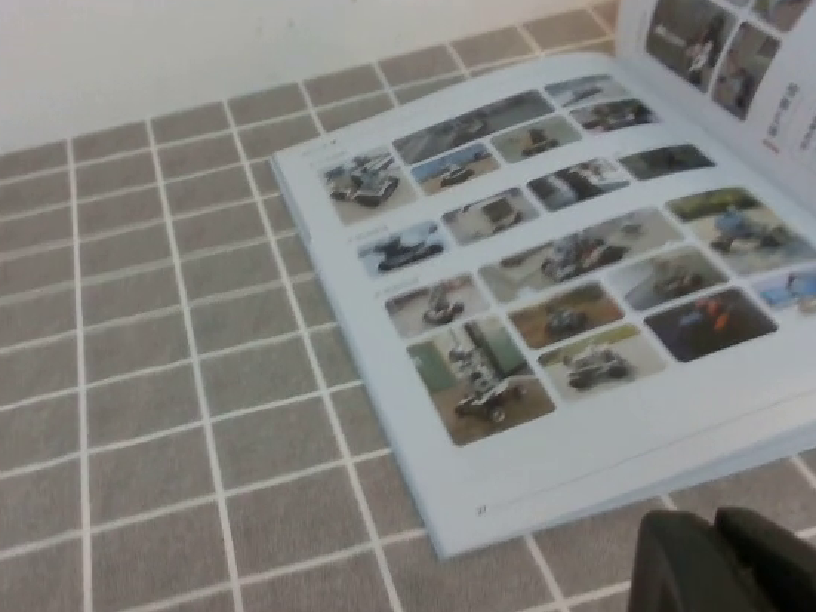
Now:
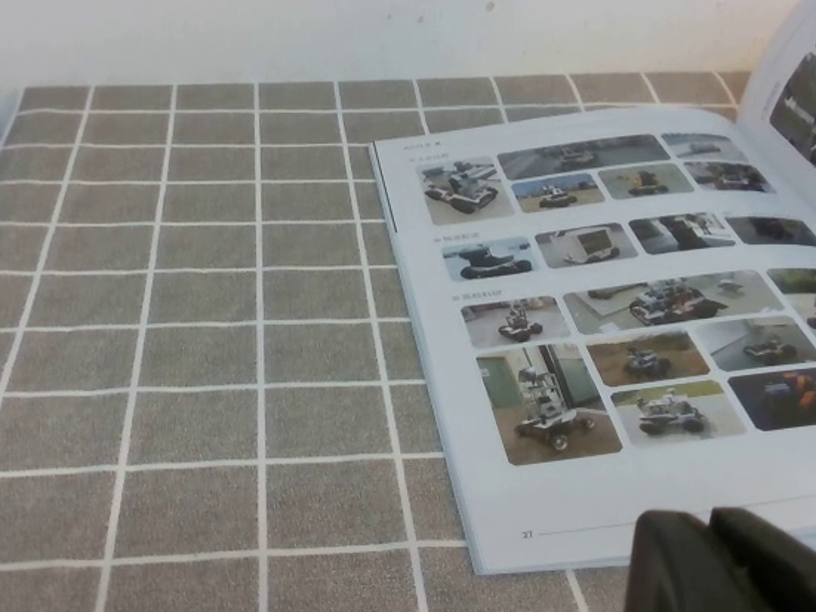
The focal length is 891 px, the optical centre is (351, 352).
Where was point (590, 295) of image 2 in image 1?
[502, 264]
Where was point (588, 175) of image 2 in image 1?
[481, 144]
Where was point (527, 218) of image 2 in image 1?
[431, 200]
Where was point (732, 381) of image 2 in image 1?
[648, 320]
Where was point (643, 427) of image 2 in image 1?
[572, 383]
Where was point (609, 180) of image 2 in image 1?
[501, 145]
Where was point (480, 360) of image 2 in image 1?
[410, 350]
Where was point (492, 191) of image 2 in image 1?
[393, 180]
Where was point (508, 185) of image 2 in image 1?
[408, 171]
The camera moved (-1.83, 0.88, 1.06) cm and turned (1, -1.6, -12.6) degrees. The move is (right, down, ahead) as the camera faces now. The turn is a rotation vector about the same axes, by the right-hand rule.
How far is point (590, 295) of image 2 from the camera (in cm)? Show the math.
Same point in image 1: (502, 264)
Lens distortion: small
Without the rotation = (502, 264) rotated by (-1, 1.6, 12.6) degrees = (541, 317)
Shift in x = 541 − 590 = -49 px
Pixels from centre = 541 − 351 = 190 px
Depth = (focal length × move right − pixels from centre × move ahead) / shift = (891 × (-1.83) − 190 × 1.06) / (-49) = (-1630.53 − 201.4) / (-49) = -1831.93 / (-49) = 37.4 cm
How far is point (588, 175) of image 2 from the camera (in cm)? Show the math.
Same point in image 1: (481, 144)
Lens distortion: small
Without the rotation = (481, 144) rotated by (-1, 1.6, 12.6) degrees = (547, 195)
Shift in x = 547 − 588 = -41 px
Pixels from centre = 547 − 351 = 196 px
Depth = (focal length × move right − pixels from centre × move ahead) / shift = (891 × (-1.83) − 196 × 1.06) / (-41) = (-1630.53 − 207.76) / (-41) = -1838.29 / (-41) = 44.8 cm
